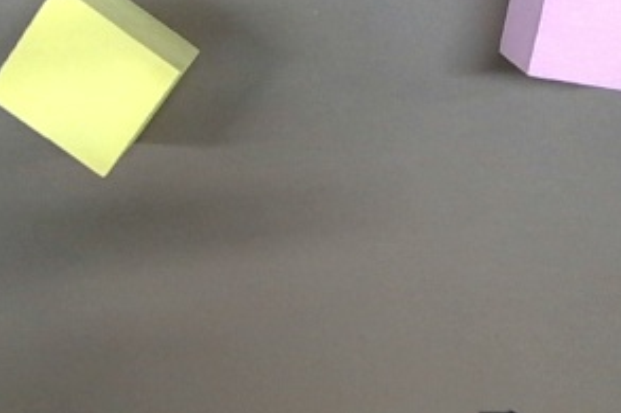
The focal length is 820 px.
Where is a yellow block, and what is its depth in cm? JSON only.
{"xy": [92, 68], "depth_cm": 34.8}
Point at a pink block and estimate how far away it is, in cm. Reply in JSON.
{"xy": [596, 1], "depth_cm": 33.1}
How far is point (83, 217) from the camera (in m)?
0.428
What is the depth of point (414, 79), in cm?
40.5
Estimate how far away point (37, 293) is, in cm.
44.0
